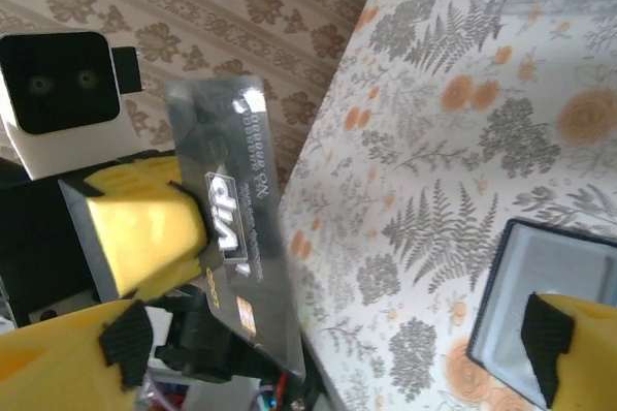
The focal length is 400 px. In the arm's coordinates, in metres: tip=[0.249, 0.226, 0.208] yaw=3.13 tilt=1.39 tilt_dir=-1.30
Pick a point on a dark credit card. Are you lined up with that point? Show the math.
Dark credit card: pixel (232, 226)
Going straight down, the gripper lands: below the image
Offset right in the image ≈ -0.019 m
Offset up in the image ≈ 0.029 m
Image right, in the arm's axes = (cos(yaw), sin(yaw)) = (cos(3.13), sin(3.13)) = (-1.000, 0.012)
Image up, in the arm's axes = (-sin(yaw), cos(yaw)) = (-0.012, -1.000)
Move = offset right × image right + offset up × image up = -0.019 × (-1.000, 0.012) + 0.029 × (-0.012, -1.000) = (0.019, -0.029) m
Target = tip + move = (0.249, 0.226) + (0.019, -0.029) = (0.268, 0.197) m
Distance to move = √(0.019² + (-0.029)²) = 0.035 m
Lined up (within 0.02 m)? 0.035 ≥ 0.02, so no
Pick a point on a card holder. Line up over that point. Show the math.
Card holder: pixel (578, 281)
Going straight down, the gripper lands: below the image
Offset right in the image ≈ -0.023 m
Offset up in the image ≈ 0.073 m
Image right, in the arm's axes = (cos(yaw), sin(yaw)) = (cos(3.13), sin(3.13)) = (-1.000, 0.012)
Image up, in the arm's axes = (-sin(yaw), cos(yaw)) = (-0.012, -1.000)
Move = offset right × image right + offset up × image up = -0.023 × (-1.000, 0.012) + 0.073 × (-0.012, -1.000) = (0.022, -0.073) m
Target = tip + move = (0.249, 0.226) + (0.022, -0.073) = (0.271, 0.153) m
Distance to move = √(0.022² + (-0.073)²) = 0.076 m
Lined up before the move (within 0.02 m)? 0.076 ≥ 0.02, so no
